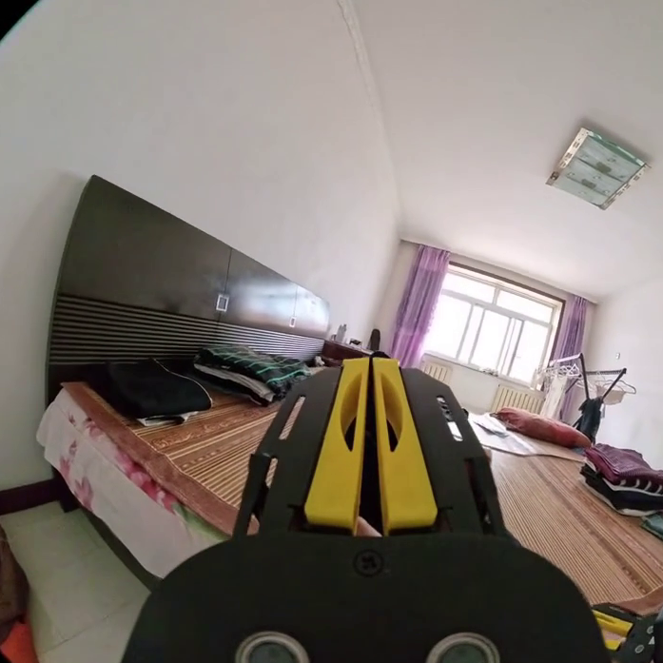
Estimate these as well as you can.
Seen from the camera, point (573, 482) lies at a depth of 0.72 meters.
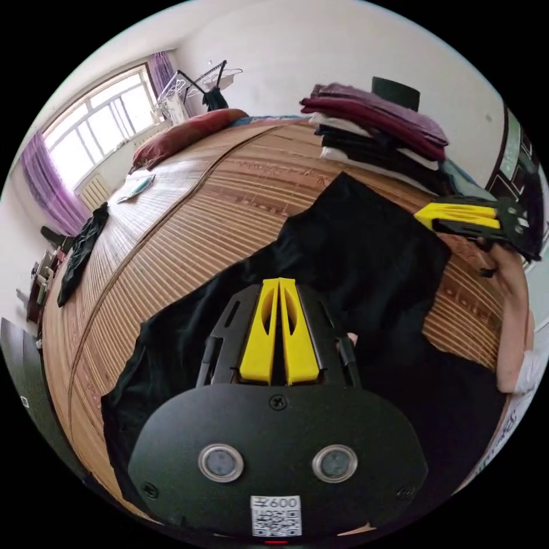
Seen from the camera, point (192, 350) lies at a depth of 0.18 meters.
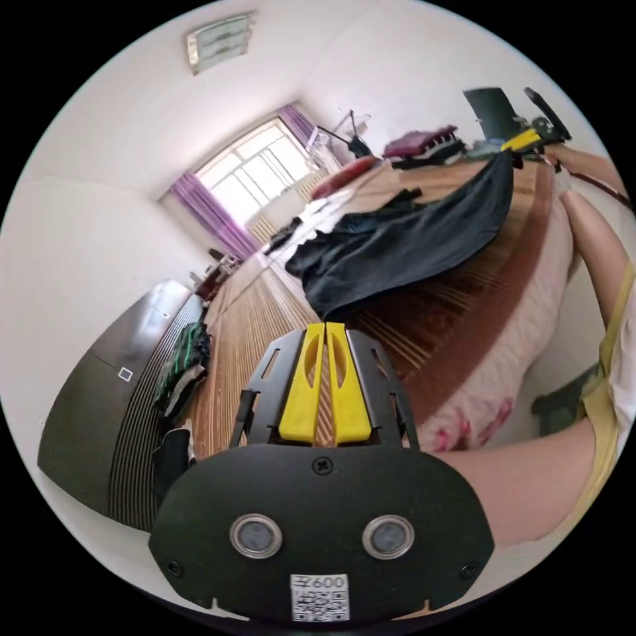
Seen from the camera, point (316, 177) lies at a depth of 3.64 meters.
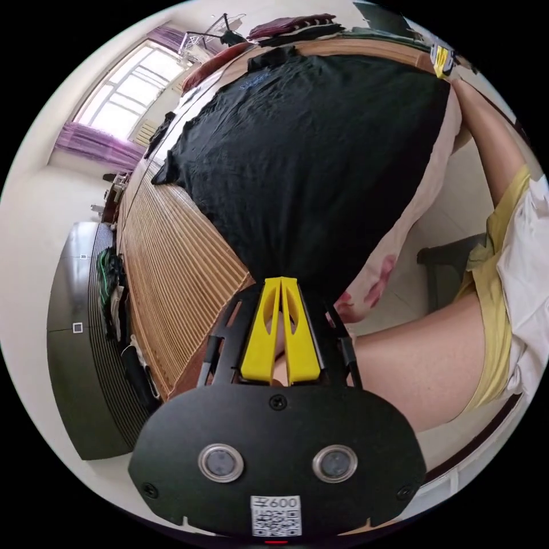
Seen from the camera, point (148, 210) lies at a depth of 0.47 meters.
